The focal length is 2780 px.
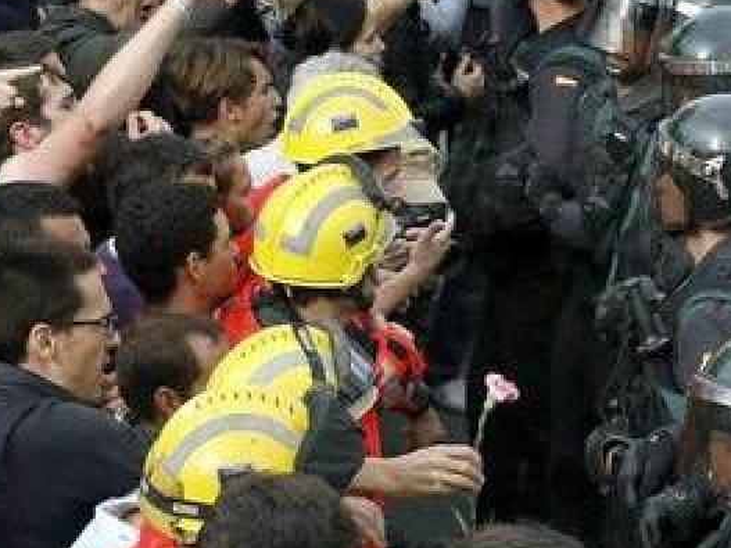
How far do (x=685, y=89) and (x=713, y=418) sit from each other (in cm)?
279

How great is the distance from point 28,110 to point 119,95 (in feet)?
1.67

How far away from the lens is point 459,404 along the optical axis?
934 centimetres

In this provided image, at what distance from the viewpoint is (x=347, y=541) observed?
4.57 meters

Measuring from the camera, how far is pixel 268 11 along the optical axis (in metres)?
9.18

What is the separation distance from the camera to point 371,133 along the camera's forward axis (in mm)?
7484

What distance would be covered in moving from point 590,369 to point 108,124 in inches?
90.1

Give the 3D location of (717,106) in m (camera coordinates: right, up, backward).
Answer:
(0.92, 0.44, -7.23)

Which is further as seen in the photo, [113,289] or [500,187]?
[500,187]

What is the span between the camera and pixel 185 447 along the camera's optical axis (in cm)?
492

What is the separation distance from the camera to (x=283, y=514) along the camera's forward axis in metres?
4.52

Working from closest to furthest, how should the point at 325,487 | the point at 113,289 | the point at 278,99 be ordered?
the point at 325,487
the point at 113,289
the point at 278,99

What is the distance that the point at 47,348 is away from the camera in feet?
19.0

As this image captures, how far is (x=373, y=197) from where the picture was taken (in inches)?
260

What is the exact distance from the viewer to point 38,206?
6.34 meters

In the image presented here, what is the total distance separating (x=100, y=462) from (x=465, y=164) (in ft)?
14.6

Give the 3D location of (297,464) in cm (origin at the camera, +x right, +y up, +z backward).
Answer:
(-12, -34, -501)

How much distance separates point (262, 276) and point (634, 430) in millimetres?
1153

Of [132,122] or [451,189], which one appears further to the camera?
[451,189]

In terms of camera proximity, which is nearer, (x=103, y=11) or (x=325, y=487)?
(x=325, y=487)

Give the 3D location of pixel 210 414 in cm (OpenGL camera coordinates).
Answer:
(-28, -25, -498)

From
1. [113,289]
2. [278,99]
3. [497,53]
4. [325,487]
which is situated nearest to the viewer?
[325,487]

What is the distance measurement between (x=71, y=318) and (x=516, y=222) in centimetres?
334
